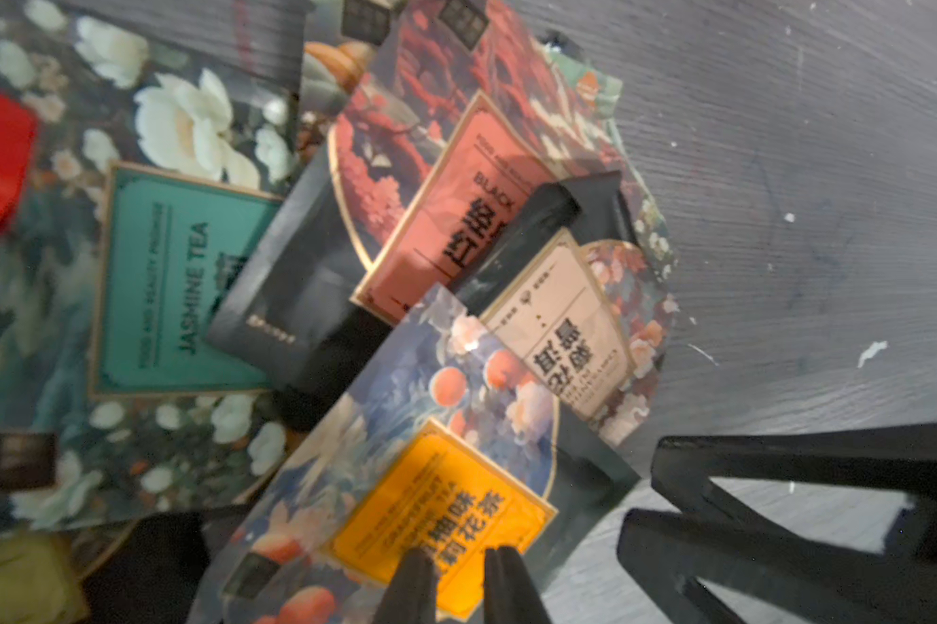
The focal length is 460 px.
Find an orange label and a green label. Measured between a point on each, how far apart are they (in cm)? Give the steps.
Orange label: pixel (488, 172), depth ≈ 9.9 cm
Green label: pixel (184, 232), depth ≈ 8.0 cm
Difference in the image plane ≈ 5.7 cm
Depth difference = 9.9 − 8.0 = 1.9 cm
Straight-line distance = √(difference in the image plane² + depth difference²) = √(5.7² + 1.9²) = 6.0 cm
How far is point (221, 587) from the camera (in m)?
0.092
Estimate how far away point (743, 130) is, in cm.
17.0
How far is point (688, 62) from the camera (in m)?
0.152
